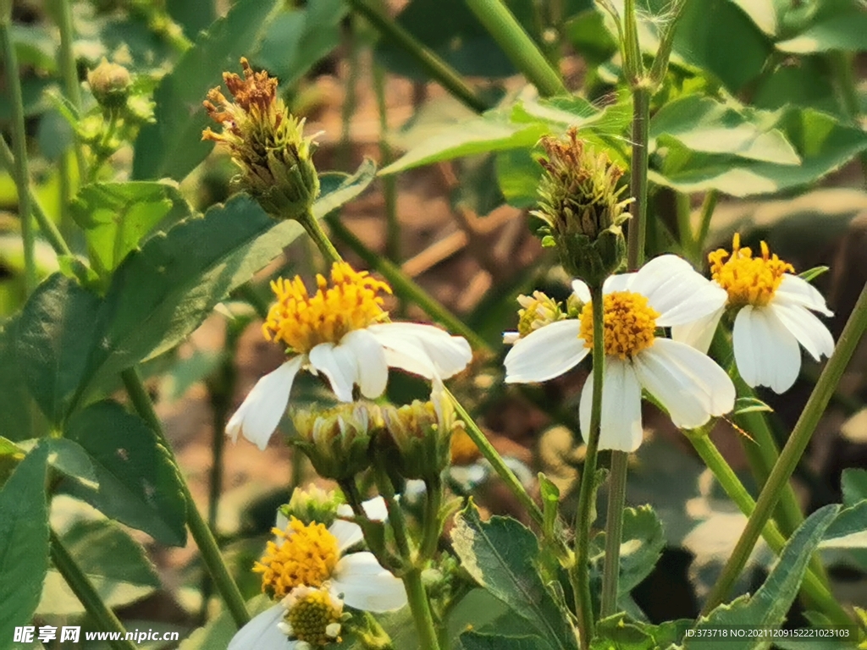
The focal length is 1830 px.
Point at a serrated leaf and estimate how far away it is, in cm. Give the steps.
Pixel: (129, 471)
Edge pixels: (84, 409), (179, 544)
Apparent size = √((179 - 84)² + (544 - 409)²) = 165 px
True size ≈ 1.8 cm
Distance = focal length · true size / apparent size = 1830 · 1.8 / 165 = 20.0 cm
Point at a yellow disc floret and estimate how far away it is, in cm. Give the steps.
Pixel: (324, 308)
Edge pixels: (262, 327), (390, 288)
Apparent size = √((390 - 262)² + (327 - 288)²) = 134 px
True size ≈ 1.3 cm
Distance = focal length · true size / apparent size = 1830 · 1.3 / 134 = 17.8 cm
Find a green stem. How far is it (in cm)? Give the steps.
Pixel: (190, 504)
Edge pixels: (129, 368), (243, 623)
Apparent size = √((243 - 129)² + (623 - 368)²) = 279 px
True size ≈ 3.1 cm
Distance = focal length · true size / apparent size = 1830 · 3.1 / 279 = 20.3 cm
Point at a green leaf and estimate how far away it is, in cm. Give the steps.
Pixel: (195, 276)
Edge pixels: (78, 393), (369, 161)
Apparent size = √((369 - 78)² + (393 - 161)²) = 372 px
True size ≈ 4.1 cm
Distance = focal length · true size / apparent size = 1830 · 4.1 / 372 = 20.2 cm
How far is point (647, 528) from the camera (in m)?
0.19
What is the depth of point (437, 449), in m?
0.16
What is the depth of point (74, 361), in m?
0.20
